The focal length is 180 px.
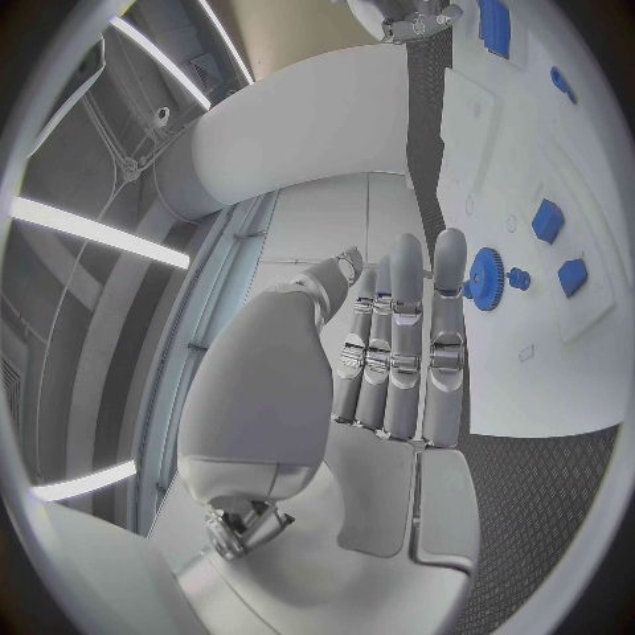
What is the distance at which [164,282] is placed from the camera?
50.09 inches

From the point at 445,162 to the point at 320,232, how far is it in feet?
3.863

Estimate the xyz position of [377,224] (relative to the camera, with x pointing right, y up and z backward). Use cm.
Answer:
(43.8, 58.0, -126.1)

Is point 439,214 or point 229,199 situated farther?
point 229,199

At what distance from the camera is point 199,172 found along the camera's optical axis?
1.090 m

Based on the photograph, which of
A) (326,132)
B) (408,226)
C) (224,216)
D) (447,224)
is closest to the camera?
(447,224)

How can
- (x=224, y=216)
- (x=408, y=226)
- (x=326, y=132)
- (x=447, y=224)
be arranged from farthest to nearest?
(x=224, y=216) > (x=408, y=226) > (x=326, y=132) > (x=447, y=224)

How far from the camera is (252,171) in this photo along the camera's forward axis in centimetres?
117.3

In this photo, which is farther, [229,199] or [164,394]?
[229,199]

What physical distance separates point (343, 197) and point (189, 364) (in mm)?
1806

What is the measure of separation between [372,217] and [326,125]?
0.650 meters

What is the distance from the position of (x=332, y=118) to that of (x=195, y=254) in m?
1.499

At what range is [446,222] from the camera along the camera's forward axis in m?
0.267

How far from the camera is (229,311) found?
150.9 centimetres

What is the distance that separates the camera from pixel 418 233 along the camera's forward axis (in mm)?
1152

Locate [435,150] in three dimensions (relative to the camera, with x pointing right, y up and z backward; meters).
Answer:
(0.241, 0.282, -0.265)

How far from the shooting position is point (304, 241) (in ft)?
4.425

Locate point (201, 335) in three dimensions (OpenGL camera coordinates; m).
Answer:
(-1.113, -0.126, -1.456)

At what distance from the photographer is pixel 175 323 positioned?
48.54 inches

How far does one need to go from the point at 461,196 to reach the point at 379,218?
47.03 inches

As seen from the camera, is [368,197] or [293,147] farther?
[368,197]

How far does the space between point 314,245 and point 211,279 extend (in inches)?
43.53

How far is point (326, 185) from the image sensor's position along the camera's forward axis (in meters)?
1.522
